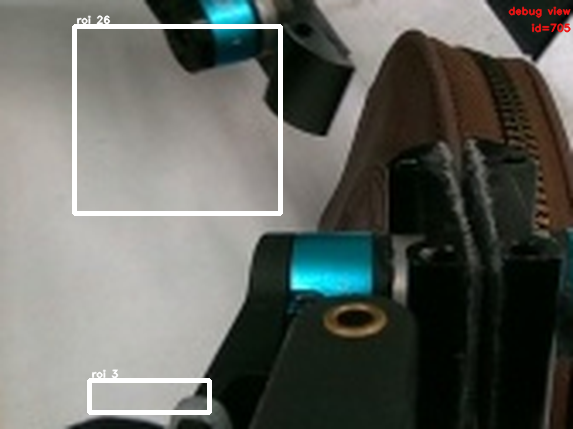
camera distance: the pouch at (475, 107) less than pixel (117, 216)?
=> yes
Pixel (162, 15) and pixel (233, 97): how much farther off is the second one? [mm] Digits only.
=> 122
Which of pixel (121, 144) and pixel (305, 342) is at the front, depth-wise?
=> pixel (305, 342)
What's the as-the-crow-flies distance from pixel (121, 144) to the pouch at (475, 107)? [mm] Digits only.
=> 173
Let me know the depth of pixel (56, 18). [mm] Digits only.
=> 334
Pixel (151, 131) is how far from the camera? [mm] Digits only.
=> 272
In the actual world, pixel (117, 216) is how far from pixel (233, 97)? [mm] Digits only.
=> 66
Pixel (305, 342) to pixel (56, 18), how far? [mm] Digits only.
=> 296
